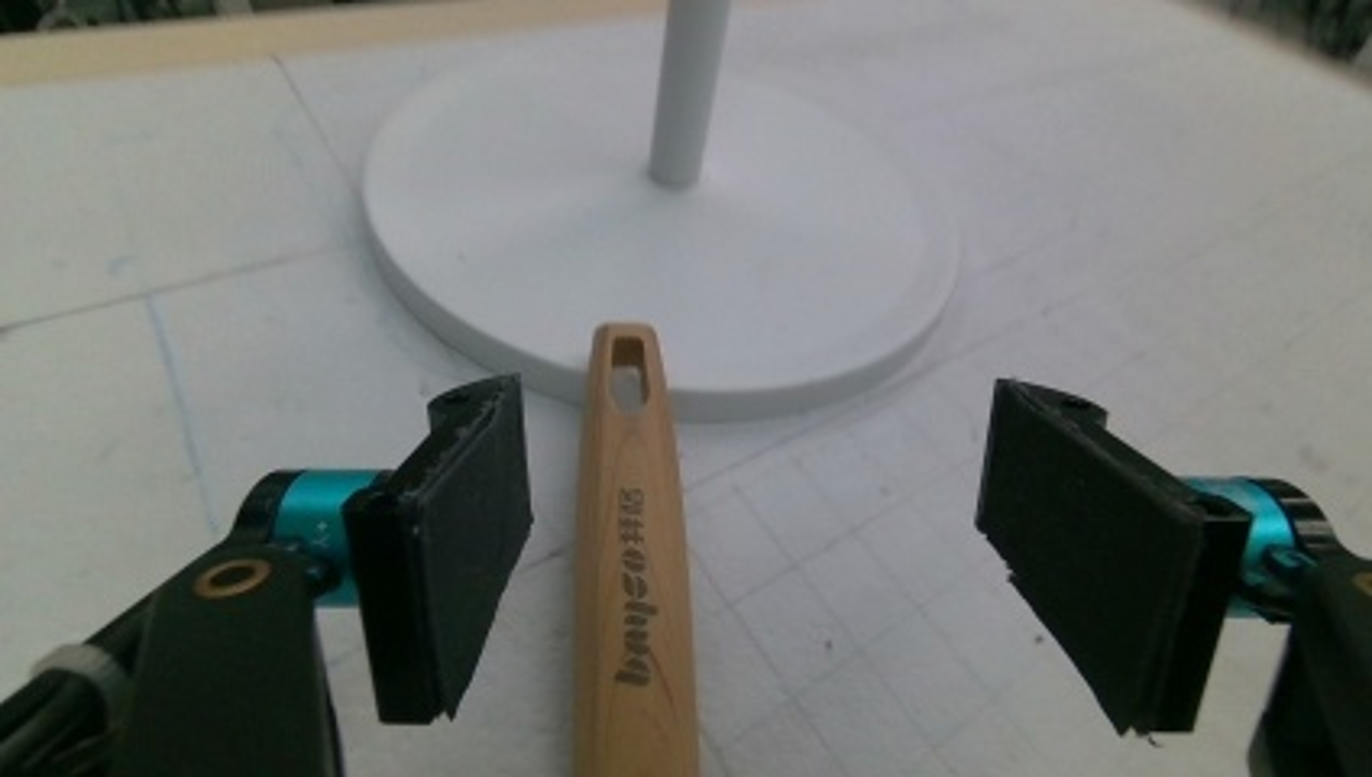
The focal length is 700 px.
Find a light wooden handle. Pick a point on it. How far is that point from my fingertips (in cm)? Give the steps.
Where the fingertips would meet: pixel (750, 427), depth ≈ 11.2 cm
Light wooden handle: pixel (635, 655), depth ≈ 12.4 cm
Forward = object depth − fingertip depth = 12.4 − 11.2 = 1.2 cm
Right of the fingertips ≈ -1.9 cm
Down from the fingertips ≈ 4.1 cm
Distance = √(forward² + right² + down²) = √(1.2² + (-1.9)² + 4.1²) = 4.7 cm
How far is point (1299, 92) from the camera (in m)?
0.431
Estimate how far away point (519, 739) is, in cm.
13.2
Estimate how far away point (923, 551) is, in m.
0.172
